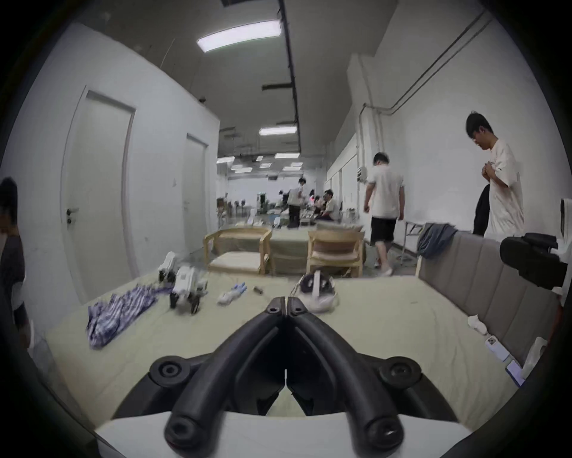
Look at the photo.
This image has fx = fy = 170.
Operator: In this photo, does the spot at pixel (x=387, y=131) lie less than 20 ft from the point the shot was taken from?
Robot: yes
Operator: In this photo, does the spot at pixel (x=155, y=234) lie less than 2.8 ft from the point the shot was taken from?
Robot: no
Operator: In this photo, does the spot at pixel (x=255, y=177) lie less than 17 ft from the point the shot was taken from?
Robot: no
Operator: In this photo, does the spot at pixel (x=295, y=209) lie less than 30 ft from the point the shot was taken from?
Robot: yes
Operator: In this photo, does the spot at pixel (x=296, y=117) lie less than 40 ft from the point the shot was taken from?
Robot: yes
Operator: In this photo, does the spot at pixel (x=291, y=161) lie less than 12 ft from the point the shot was taken from?
Robot: no
Operator: Measure the spot at pixel (x=140, y=195) to the spot at pixel (x=387, y=131), straight line. I need it in feet.
Robot: 15.8 ft
Operator: Distance between the spot at pixel (x=155, y=234) and the spot at pixel (x=255, y=177) please
I need it in feet.
Robot: 19.3 ft
